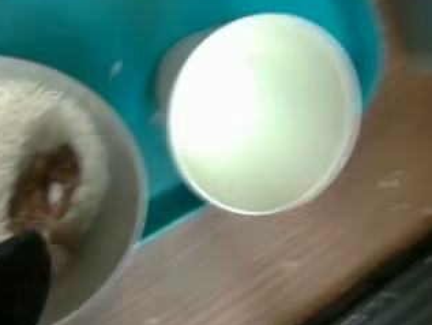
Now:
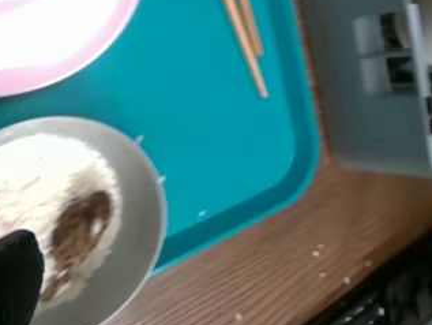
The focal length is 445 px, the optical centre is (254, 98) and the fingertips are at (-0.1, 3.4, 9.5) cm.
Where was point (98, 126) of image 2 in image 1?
[32, 65]
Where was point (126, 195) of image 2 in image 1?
[105, 145]
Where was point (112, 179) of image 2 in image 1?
[87, 124]
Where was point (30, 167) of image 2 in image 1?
out of view
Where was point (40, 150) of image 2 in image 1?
out of view
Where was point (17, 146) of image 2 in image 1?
out of view
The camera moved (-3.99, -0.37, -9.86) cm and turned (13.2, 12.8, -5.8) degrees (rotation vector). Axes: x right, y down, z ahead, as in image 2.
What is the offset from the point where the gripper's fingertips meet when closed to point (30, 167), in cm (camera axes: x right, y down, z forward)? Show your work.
Same point in image 1: out of view, so can't triangulate
Depth by eye: about 25.5 cm
Right of the camera: about -13.0 cm
Down from the camera: about 4.0 cm
From the fingertips = (right, down, depth) - fingertips = (-13.0, 4.0, 25.5) - (-0.1, 3.4, 9.5) = (-12.9, 0.6, 16.0) cm
Between the fingers? no
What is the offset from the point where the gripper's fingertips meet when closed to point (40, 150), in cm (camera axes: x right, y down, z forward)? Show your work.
Same point in image 1: out of view, so can't triangulate
Depth by eye: about 26.0 cm
Right of the camera = (x - centre x) * depth / focal length = (40 - 254) * 26.0 / 445 = -12.5 cm
Down from the camera = (y - centre y) * depth / focal length = (150 - 98) * 26.0 / 445 = 3.0 cm
From the fingertips = (right, down, depth) - fingertips = (-12.5, 3.0, 26.0) - (-0.1, 3.4, 9.5) = (-12.4, -0.4, 16.5) cm
Between the fingers? no
